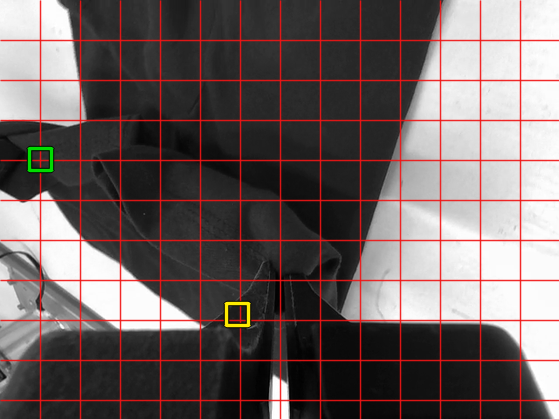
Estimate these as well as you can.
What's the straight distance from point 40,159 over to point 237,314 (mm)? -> 185
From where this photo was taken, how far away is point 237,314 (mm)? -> 87
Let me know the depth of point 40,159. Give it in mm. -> 202
